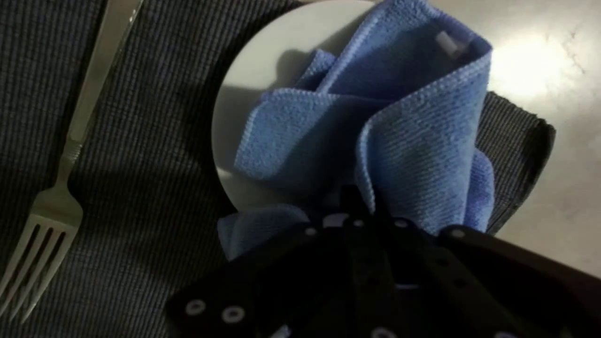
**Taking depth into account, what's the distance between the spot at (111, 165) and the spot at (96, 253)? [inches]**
Straight line: 2 inches.

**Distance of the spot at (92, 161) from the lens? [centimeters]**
19 centimeters, roughly.

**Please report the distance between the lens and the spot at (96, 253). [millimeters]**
205 millimeters.

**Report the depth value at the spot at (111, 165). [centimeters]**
I'd say 19 centimeters.

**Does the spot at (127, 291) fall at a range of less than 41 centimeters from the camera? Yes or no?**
yes

